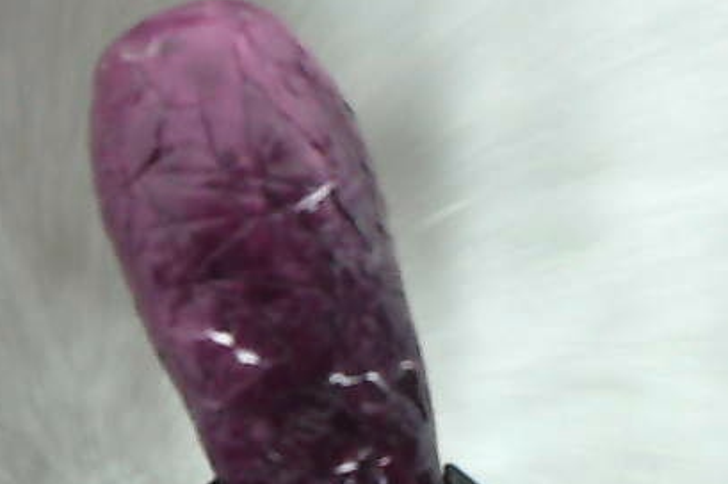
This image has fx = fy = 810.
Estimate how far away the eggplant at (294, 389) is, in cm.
10.3
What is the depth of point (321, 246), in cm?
9.4
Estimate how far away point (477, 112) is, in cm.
20.0
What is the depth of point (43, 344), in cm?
17.6
